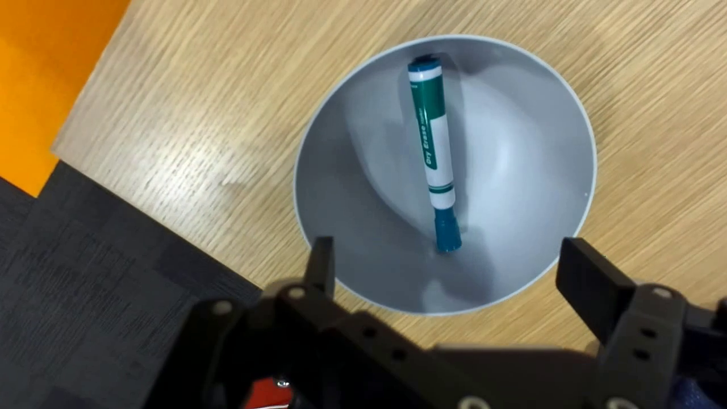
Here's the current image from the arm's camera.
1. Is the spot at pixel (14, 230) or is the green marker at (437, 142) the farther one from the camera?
That would be the spot at pixel (14, 230).
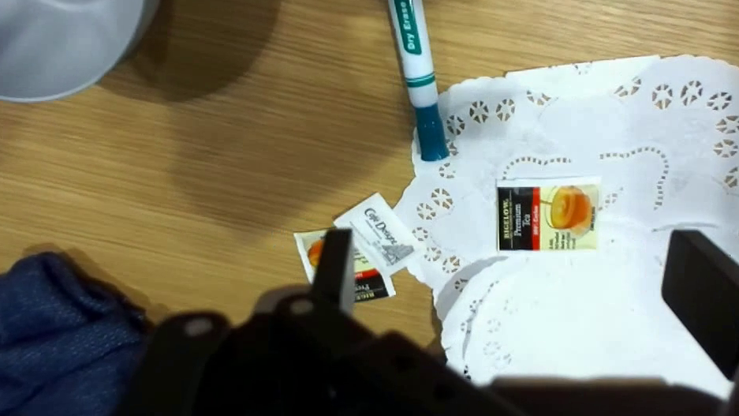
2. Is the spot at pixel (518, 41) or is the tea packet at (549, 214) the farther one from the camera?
That would be the tea packet at (549, 214).
